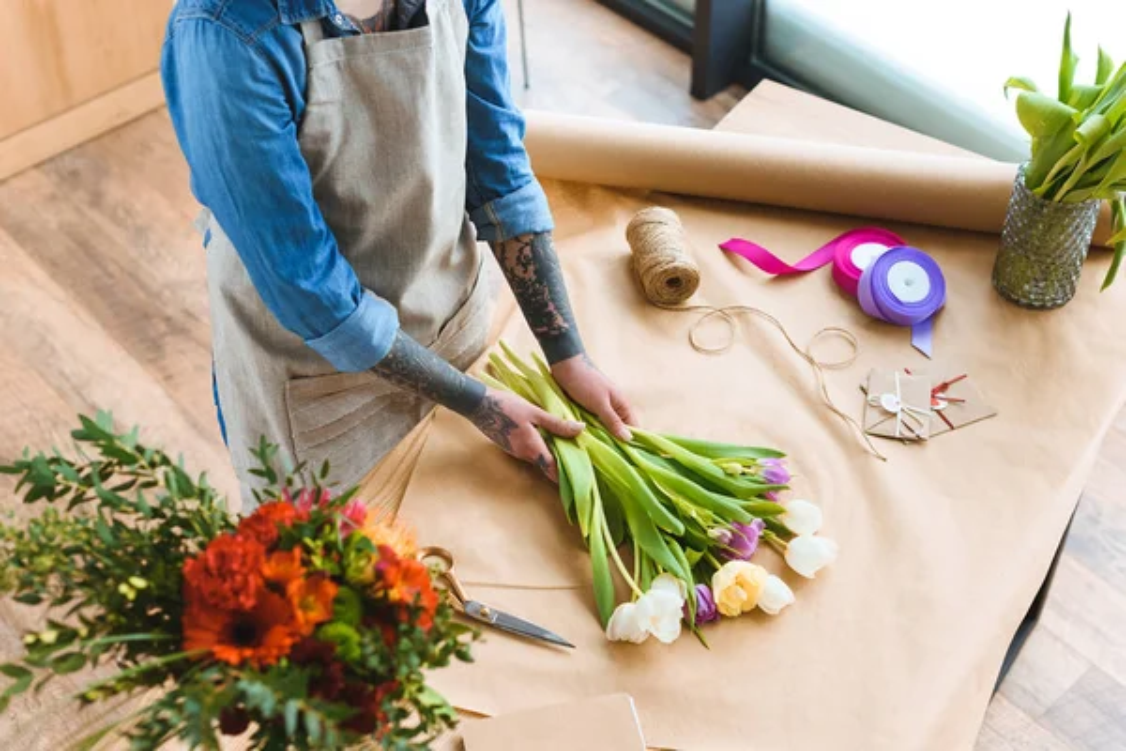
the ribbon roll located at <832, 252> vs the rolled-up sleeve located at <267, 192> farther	The ribbon roll.
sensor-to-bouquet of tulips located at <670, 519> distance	2.00 meters.
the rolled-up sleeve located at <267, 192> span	0.38 meters.
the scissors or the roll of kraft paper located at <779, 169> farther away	The roll of kraft paper.
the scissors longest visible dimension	0.19 meters.
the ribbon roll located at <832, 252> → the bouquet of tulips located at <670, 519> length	0.52 meters.
